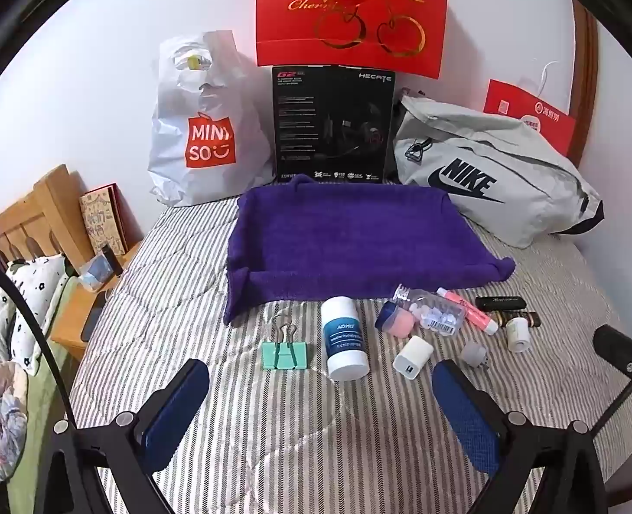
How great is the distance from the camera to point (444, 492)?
134 millimetres

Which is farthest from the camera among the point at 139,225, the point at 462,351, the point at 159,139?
the point at 139,225

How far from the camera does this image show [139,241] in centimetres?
71.8

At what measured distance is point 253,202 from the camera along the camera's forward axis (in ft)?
1.34

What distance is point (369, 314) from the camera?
283 mm

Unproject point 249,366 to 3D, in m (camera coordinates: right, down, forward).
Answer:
(-0.066, 0.105, 0.238)

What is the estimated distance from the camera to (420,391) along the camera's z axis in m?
0.21

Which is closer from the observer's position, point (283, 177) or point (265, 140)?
point (265, 140)

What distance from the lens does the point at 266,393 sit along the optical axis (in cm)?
21.5

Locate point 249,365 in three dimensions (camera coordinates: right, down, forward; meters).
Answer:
(-0.066, 0.104, 0.238)

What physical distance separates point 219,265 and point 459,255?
0.34 meters

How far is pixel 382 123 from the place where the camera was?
43.4 centimetres

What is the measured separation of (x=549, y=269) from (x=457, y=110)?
0.32 meters

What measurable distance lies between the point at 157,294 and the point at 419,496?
37.2 centimetres

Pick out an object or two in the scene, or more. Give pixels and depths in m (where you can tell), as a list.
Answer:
- grey sling bag (494,170): 0.355 m
- wooden headboard (35,218)
- white shopping bag (204,127): 0.362 m
- clear pill bottle (429,307)
- white charger (412,356): 0.215 m
- purple towel (351,240): 0.373 m

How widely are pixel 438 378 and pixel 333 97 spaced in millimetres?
453

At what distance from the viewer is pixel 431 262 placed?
338 millimetres

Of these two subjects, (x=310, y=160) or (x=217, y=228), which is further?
(x=310, y=160)
